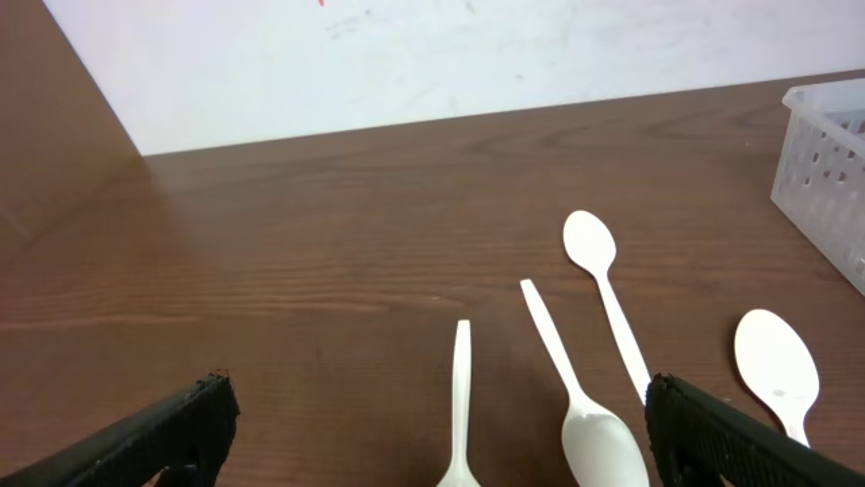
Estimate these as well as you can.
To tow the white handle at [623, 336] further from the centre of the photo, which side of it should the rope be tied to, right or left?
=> right
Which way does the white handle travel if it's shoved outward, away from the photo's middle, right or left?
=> right
